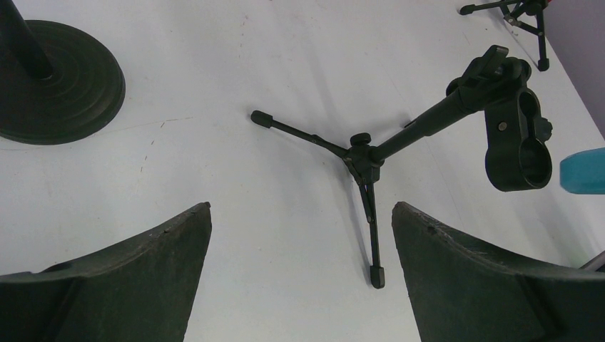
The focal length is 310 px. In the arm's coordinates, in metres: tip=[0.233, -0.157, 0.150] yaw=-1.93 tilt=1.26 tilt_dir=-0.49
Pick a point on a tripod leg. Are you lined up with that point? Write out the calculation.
Tripod leg: pixel (261, 117)
Spot straight below the gripper: (246, 245)
Error right in the image: about 0.005 m
Error up in the image: about 0.125 m
Image right, in the arm's axes = (cos(yaw), sin(yaw)) = (cos(-1.93), sin(-1.93)) = (-0.352, -0.936)
Image up, in the arm's axes = (-sin(yaw), cos(yaw)) = (0.936, -0.352)
Move = error right * image right + error up * image up = 0.005 * (-0.352, -0.936) + 0.125 * (0.936, -0.352) = (0.115, -0.049) m
New position = tip + move = (0.233, -0.157) + (0.115, -0.049) = (0.348, -0.206) m
Distance to move = sqrt(0.115^2 + (-0.049)^2) = 0.125 m
Lined up (within 0.02 m)? 0.125 >= 0.02, so no
